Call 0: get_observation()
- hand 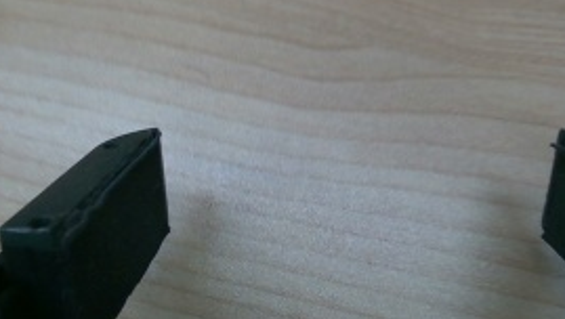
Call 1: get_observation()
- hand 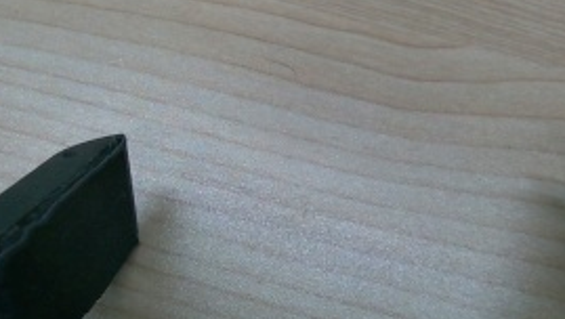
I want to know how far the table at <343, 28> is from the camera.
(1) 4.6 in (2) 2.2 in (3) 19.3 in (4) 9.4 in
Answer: (1)
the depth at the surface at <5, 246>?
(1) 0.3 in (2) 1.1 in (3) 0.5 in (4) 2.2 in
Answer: (4)
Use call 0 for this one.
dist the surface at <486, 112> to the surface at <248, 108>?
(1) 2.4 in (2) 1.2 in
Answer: (1)
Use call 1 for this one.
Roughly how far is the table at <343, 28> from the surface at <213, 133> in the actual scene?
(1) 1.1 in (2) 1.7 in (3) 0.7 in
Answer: (2)
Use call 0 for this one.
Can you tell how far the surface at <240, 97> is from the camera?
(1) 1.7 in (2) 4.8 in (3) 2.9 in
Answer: (2)
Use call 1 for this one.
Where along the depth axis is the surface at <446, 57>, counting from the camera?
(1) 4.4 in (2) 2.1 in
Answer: (1)
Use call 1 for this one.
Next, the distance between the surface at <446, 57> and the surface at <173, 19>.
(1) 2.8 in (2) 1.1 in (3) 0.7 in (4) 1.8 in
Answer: (1)
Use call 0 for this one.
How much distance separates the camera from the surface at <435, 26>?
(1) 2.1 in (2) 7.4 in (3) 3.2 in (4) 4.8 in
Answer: (4)
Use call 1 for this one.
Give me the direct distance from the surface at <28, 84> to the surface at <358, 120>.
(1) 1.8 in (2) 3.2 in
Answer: (2)
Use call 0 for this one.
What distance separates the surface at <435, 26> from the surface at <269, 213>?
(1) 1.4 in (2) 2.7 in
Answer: (2)
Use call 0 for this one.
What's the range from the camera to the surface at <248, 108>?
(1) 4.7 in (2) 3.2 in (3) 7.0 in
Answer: (1)
